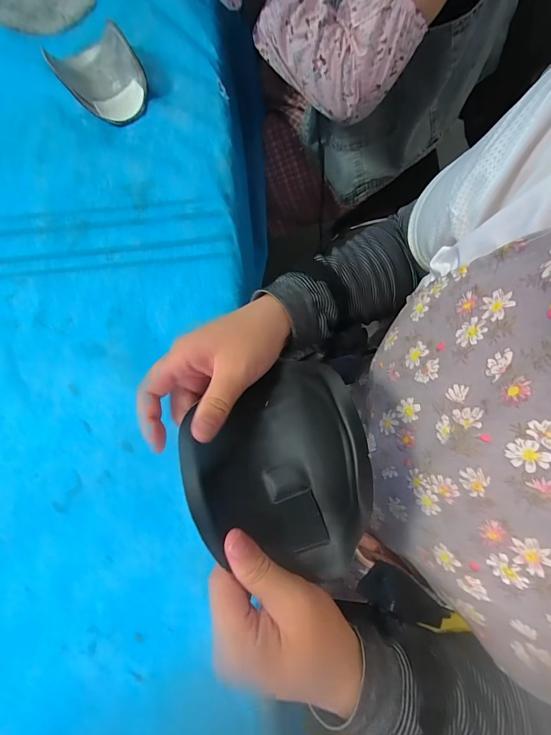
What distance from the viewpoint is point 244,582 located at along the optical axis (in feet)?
0.658

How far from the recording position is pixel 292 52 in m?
0.425

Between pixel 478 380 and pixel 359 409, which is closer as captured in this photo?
pixel 478 380

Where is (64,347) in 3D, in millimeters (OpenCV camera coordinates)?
(-220, -21, 363)

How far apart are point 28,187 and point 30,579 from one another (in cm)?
42.5

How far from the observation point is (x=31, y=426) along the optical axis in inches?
13.53

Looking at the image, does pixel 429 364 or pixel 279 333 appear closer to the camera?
pixel 429 364

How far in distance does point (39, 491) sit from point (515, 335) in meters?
0.405

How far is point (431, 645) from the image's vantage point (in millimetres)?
254

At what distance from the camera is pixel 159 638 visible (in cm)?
29.9

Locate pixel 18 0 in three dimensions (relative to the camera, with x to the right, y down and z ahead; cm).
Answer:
(-35.0, -50.2, 47.4)

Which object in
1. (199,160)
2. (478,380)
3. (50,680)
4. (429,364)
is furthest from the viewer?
(199,160)

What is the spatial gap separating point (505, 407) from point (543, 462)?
0.032 meters

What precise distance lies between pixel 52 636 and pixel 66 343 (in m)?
0.266

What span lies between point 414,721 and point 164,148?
57.1 cm

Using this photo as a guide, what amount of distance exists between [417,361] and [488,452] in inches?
2.99

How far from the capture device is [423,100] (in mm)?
539

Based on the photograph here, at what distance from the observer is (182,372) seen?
0.251 m

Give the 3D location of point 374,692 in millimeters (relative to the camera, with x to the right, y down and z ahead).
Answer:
(58, 191, 204)

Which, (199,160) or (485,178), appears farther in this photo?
(199,160)

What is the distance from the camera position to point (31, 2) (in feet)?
1.556

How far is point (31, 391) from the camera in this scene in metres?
0.352

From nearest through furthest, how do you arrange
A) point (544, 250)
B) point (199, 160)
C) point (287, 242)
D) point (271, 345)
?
point (544, 250)
point (271, 345)
point (199, 160)
point (287, 242)
